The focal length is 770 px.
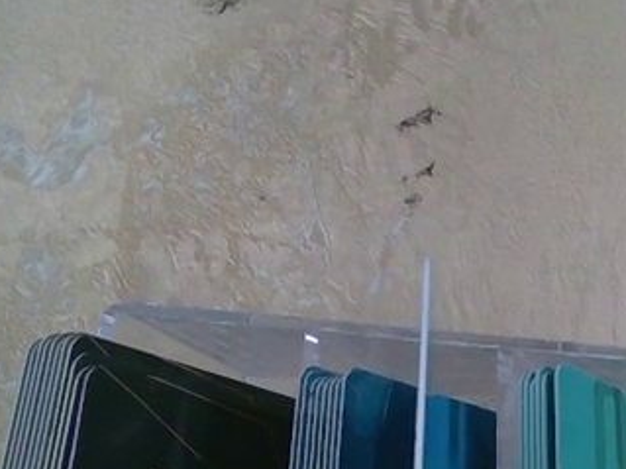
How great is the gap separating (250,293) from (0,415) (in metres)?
0.066

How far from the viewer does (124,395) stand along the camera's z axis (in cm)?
11.4

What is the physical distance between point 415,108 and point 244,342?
0.080m

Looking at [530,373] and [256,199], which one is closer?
[530,373]

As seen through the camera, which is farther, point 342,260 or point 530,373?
point 342,260

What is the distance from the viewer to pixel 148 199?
0.212 metres

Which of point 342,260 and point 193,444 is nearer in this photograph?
point 193,444

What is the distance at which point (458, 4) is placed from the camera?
0.740 ft

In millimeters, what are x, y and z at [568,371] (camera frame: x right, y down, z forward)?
(45, 24, 130)

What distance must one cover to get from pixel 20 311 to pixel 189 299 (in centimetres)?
4.3

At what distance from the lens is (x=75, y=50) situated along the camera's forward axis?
23.6cm

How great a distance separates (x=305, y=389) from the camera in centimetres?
12.1

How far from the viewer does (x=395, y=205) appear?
0.660 ft

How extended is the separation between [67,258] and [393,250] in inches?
3.34

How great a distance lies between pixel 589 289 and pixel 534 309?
0.015 metres

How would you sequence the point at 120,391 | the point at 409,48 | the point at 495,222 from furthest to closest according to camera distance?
1. the point at 409,48
2. the point at 495,222
3. the point at 120,391

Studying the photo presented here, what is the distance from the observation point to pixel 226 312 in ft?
0.624

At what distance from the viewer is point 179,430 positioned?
0.120 meters

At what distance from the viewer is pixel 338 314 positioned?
0.191 meters

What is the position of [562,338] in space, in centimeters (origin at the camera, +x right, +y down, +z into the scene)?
(6.1, 2.5, 18.0)

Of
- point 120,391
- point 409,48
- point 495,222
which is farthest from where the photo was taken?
point 409,48

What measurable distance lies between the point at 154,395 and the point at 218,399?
0.042 feet

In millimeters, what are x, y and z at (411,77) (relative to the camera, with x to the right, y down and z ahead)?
(28, -44, 217)
